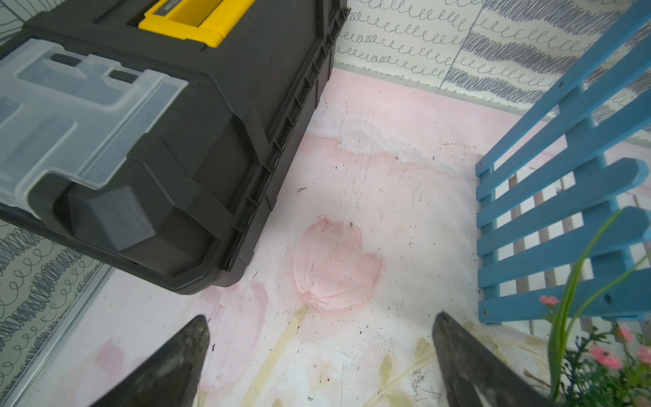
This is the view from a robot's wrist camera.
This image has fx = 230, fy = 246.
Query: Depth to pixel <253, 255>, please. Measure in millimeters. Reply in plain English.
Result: Pixel <253, 255> has a depth from the camera of 274 millimeters.
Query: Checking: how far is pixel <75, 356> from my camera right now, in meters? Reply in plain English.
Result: Along the camera's viewing axis, pixel <75, 356> is 0.233 meters out.
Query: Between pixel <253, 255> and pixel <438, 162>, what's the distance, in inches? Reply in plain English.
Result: The distance from pixel <253, 255> to pixel <438, 162> is 11.6 inches.
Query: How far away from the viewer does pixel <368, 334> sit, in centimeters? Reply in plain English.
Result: Relative to the camera, pixel <368, 334> sits at a depth of 24.8 centimeters.
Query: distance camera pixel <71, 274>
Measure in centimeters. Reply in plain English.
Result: The z-distance from the camera to pixel <71, 274> is 28.3 centimeters.
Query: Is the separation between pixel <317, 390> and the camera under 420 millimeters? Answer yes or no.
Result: Yes.
